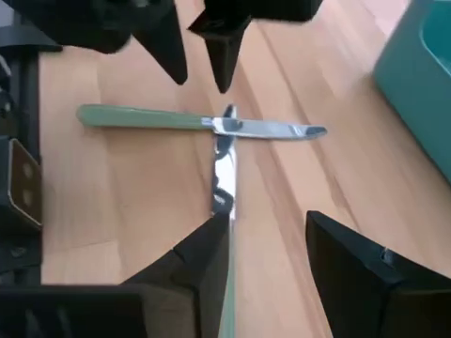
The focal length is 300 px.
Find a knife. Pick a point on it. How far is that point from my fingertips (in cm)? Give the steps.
Where the fingertips would meet: at (267, 221), depth ≈ 10.9 cm
Knife: at (198, 122), depth ≈ 25.6 cm
Ahead = object depth − fingertip depth = 25.6 − 10.9 = 14.7 cm
Right of the fingertips ≈ -4.4 cm
Down from the fingertips ≈ -5.9 cm
Straight-line distance = √(ahead² + right² + down²) = √(14.7² + (-4.4)² + (-5.9)²) = 16.4 cm
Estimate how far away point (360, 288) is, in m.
0.07
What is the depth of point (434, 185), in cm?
28.7
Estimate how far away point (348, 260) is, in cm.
7.3
